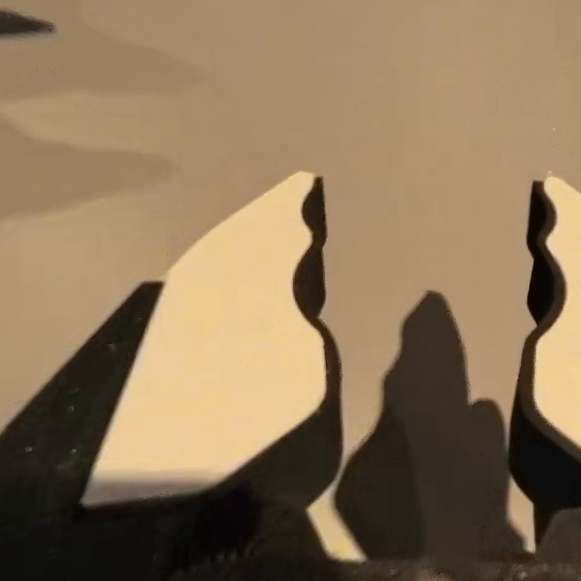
Query: Which one's further back, point (496,309) or point (12,460)?
Result: I'd go with point (496,309).
Query: Find the depth of point (363,325).
Result: Looks like 19.3 cm.
Query: depth of point (435,8)
Result: Approximately 28.2 cm.
Query: What's the depth of point (495,446) in this frame?
Result: About 17.3 cm from the camera.
Query: In this image, is point (196,498) over 4 cm away from the camera? (Y/N)
Result: Y.
Query: please estimate depth for point (383,310)
Result: It's roughly 19.6 cm from the lens.
Query: Now find how far point (383,310) is from point (12,460).
Result: Roughly 13.5 cm in a straight line.
